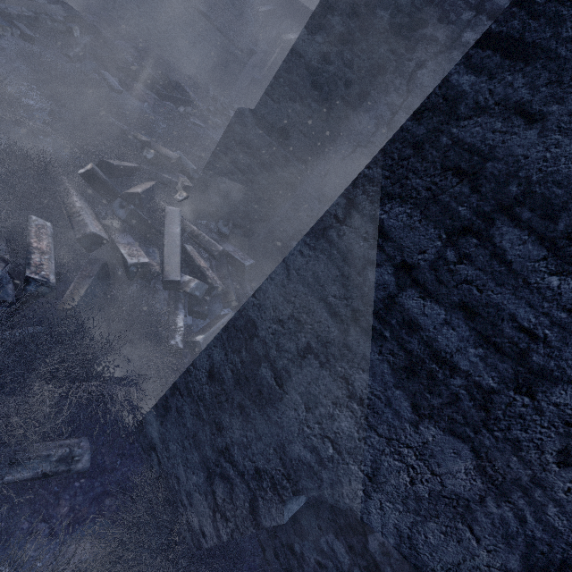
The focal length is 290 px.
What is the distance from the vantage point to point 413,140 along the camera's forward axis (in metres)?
1.26

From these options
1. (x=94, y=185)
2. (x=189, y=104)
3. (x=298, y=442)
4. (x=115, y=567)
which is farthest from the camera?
(x=189, y=104)

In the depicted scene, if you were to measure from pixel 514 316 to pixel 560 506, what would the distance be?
0.63 meters

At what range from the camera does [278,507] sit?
1630 millimetres

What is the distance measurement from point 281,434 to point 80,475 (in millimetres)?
1768

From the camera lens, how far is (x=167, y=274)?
374 cm

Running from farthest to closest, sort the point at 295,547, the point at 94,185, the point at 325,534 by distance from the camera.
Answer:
the point at 94,185, the point at 295,547, the point at 325,534

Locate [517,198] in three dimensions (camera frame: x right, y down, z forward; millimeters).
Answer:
(839, -316, 1038)

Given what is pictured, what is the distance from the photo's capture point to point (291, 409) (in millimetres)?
1600

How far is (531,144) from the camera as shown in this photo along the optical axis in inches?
40.2

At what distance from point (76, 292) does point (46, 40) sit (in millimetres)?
7677

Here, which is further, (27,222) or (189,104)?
(189,104)

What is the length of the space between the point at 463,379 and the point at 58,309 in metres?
3.26

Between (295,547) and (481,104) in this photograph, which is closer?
(481,104)

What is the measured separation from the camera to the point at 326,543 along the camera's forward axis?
2.27 m

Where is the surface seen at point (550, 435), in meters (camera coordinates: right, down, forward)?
(0.89, 0.50, 0.96)

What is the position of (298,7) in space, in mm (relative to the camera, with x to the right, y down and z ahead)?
(868, -18647, 19156)

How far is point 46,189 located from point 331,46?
163 inches

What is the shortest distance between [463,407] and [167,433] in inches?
85.7

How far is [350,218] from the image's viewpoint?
4.69 feet

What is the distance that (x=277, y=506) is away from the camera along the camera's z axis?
1634mm

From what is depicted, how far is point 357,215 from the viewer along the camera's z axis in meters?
1.41

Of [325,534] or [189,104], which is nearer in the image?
[325,534]
